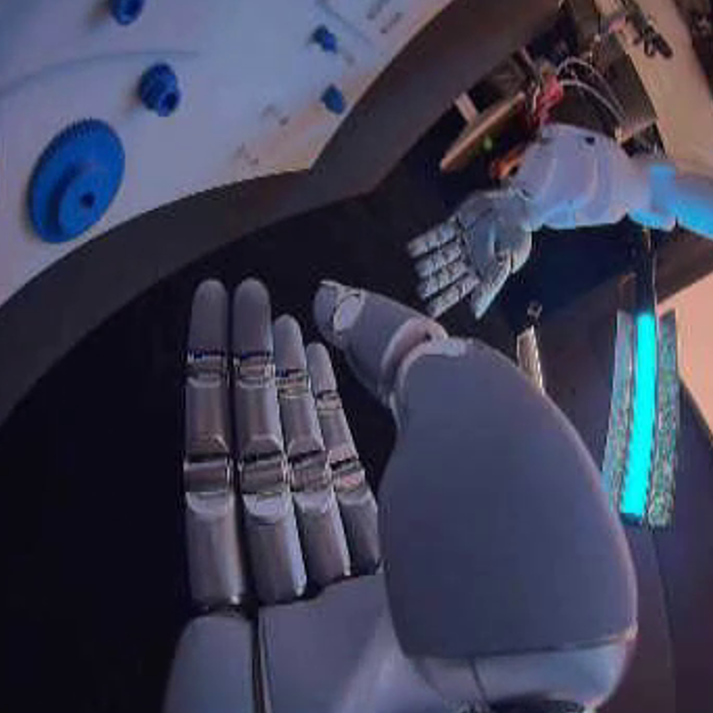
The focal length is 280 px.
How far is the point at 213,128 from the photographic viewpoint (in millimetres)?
186

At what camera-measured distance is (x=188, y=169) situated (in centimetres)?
20.0

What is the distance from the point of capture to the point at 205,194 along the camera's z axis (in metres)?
0.250

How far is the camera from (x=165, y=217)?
22.4 cm

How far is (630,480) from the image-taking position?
314 mm

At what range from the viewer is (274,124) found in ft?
0.784

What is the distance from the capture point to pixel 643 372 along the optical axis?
1.197 ft

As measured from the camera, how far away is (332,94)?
261mm
